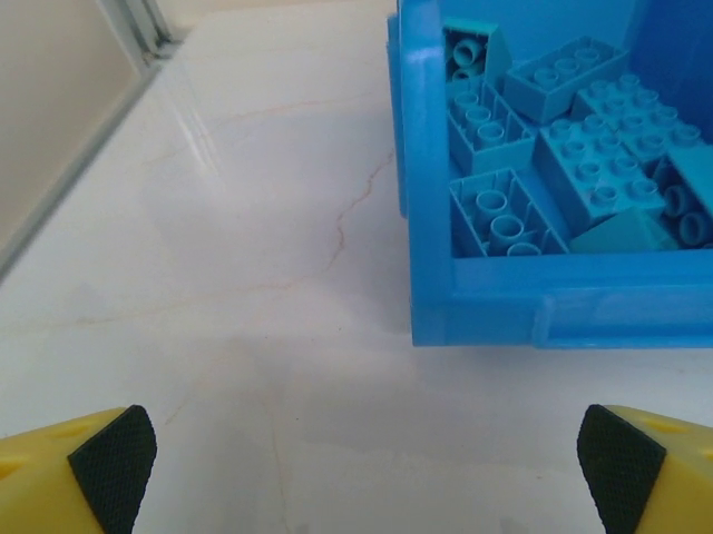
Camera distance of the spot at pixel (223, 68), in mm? 351 mm
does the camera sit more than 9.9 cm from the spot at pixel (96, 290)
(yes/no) yes
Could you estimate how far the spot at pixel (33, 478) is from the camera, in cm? 6.3 cm
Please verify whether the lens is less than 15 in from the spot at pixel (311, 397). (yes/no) yes
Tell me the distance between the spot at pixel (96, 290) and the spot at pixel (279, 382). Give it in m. 0.114 m
